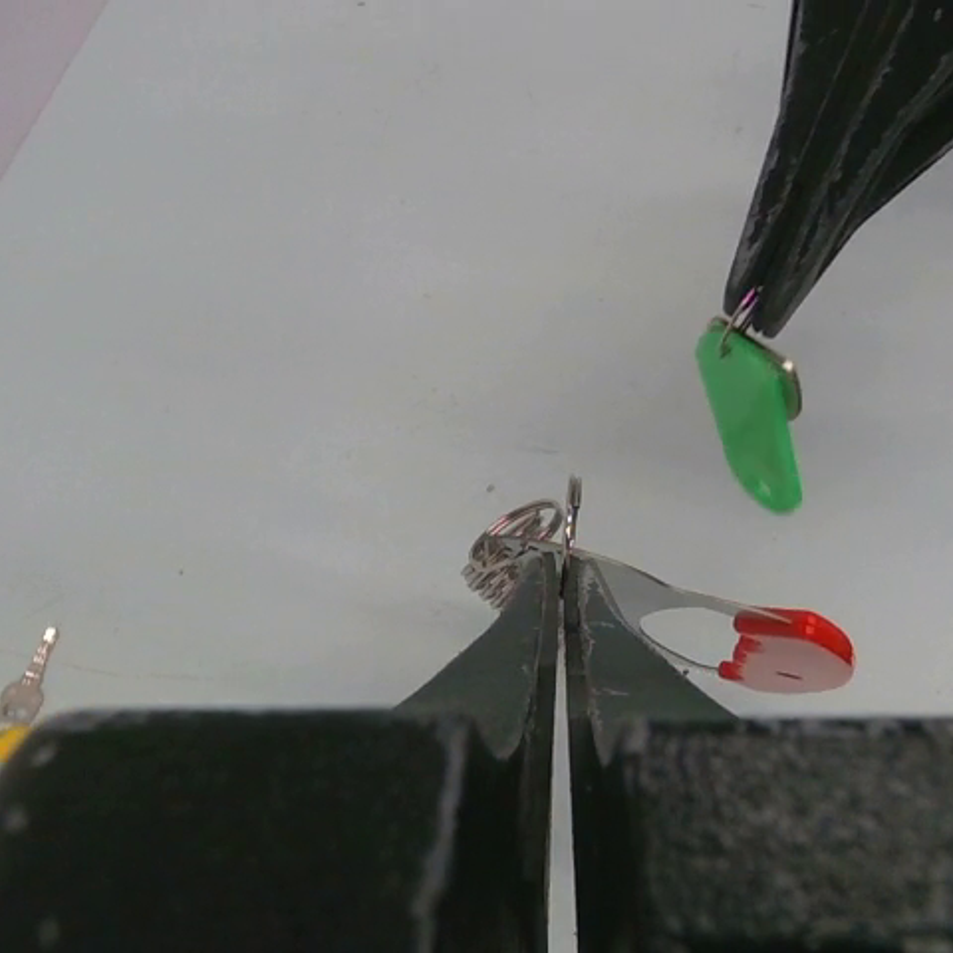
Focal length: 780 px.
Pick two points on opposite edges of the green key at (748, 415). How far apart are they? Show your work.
Actual size ≈ 1.9 cm
Endpoints: (717, 425), (799, 400)
Apparent size = √((799 − 717)² + (425 − 400)²) = 86 px
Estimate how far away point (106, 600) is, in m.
0.435
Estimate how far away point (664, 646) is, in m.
0.368
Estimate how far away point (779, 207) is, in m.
0.134
